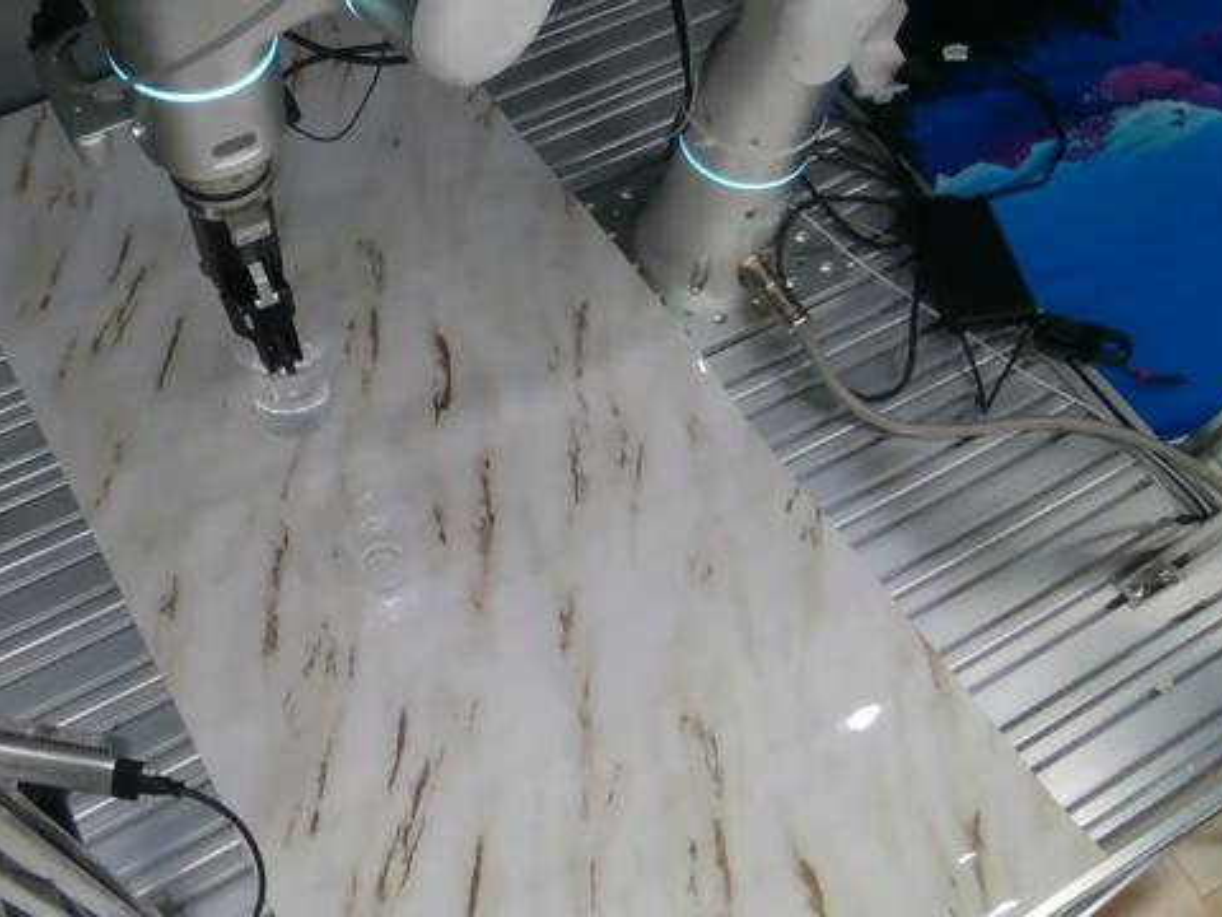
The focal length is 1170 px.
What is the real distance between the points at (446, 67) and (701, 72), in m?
0.468
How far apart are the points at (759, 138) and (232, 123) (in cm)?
52.1
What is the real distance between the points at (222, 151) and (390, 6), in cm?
15.3
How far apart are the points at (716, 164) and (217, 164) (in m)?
0.523
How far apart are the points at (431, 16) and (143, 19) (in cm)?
15.5
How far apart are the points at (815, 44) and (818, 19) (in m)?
0.033
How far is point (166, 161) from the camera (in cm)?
73.5
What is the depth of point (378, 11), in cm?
64.0
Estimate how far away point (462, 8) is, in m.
0.607
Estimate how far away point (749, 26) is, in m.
0.947
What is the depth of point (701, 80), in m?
1.030
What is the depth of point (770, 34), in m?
0.932
